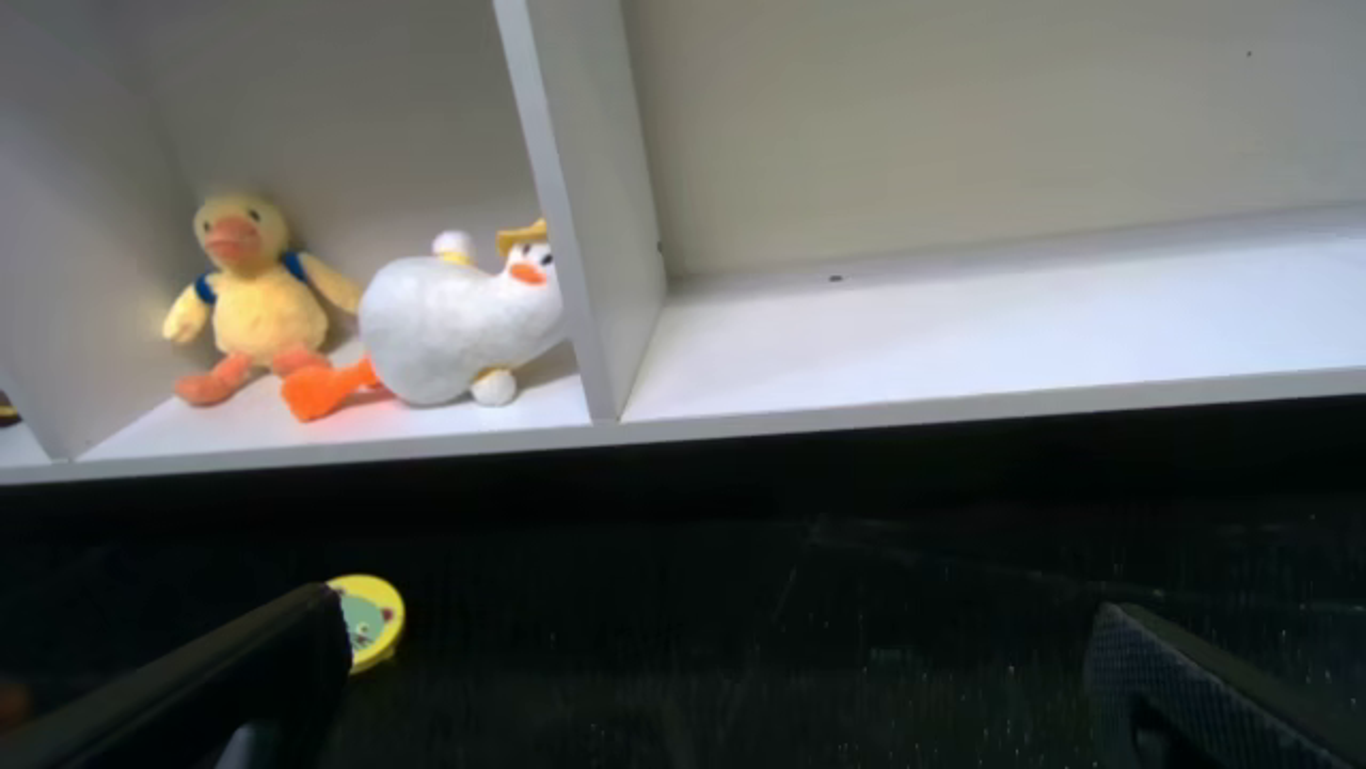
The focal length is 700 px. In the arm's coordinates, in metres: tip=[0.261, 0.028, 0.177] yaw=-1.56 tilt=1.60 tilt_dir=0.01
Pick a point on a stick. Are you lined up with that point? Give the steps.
Stick: pixel (368, 620)
Where the gripper would land, going straight down: below the image
Offset right in the image ≈ -0.040 m
Offset up in the image ≈ -0.007 m (measured parallel to the ground, though from here the point appears above the landing spot)
Image right, in the arm's axes = (cos(yaw), sin(yaw)) = (cos(-1.56), sin(-1.56)) = (0.011, -1.000)
Image up, in the arm's axes = (-sin(yaw), cos(yaw)) = (1.000, 0.011)
Move = offset right * image right + offset up * image up = -0.040 * (0.011, -1.000) + (-0.007) * (1.000, 0.011) = (-0.007, 0.040) m
New position = tip + move = (0.261, 0.028) + (-0.007, 0.040) = (0.254, 0.068) m
Distance to move = sqrt((-0.007)^2 + 0.040^2) = 0.041 m
Lined up (within 0.02 m)? 0.041 >= 0.02, so no
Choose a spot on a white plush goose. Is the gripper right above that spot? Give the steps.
White plush goose: pixel (447, 321)
Where the gripper would land, going straight down: below the image
Offset right in the image ≈ -0.126 m
Offset up in the image ≈ 0.243 m
Image right, in the arm's axes = (cos(yaw), sin(yaw)) = (cos(-1.56), sin(-1.56)) = (0.011, -1.000)
Image up, in the arm's axes = (-sin(yaw), cos(yaw)) = (1.000, 0.011)
Move = offset right * image right + offset up * image up = -0.126 * (0.011, -1.000) + 0.243 * (1.000, 0.011) = (0.242, 0.129) m
New position = tip + move = (0.261, 0.028) + (0.242, 0.129) = (0.503, 0.157) m
Distance to move = sqrt(0.242^2 + 0.129^2) = 0.274 m
Lined up (within 0.02 m)? 0.274 >= 0.02, so no
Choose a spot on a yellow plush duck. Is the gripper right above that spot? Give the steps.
Yellow plush duck: pixel (244, 289)
Where the gripper would land, going straight down: below the image
Offset right in the image ≈ -0.279 m
Offset up in the image ≈ 0.326 m
Image right, in the arm's axes = (cos(yaw), sin(yaw)) = (cos(-1.56), sin(-1.56)) = (0.011, -1.000)
Image up, in the arm's axes = (-sin(yaw), cos(yaw)) = (1.000, 0.011)
Move = offset right * image right + offset up * image up = -0.279 * (0.011, -1.000) + 0.326 * (1.000, 0.011) = (0.323, 0.283) m
New position = tip + move = (0.261, 0.028) + (0.323, 0.283) = (0.584, 0.311) m
Distance to move = sqrt(0.323^2 + 0.283^2) = 0.429 m
Lined up (within 0.02 m)? 0.429 >= 0.02, so no
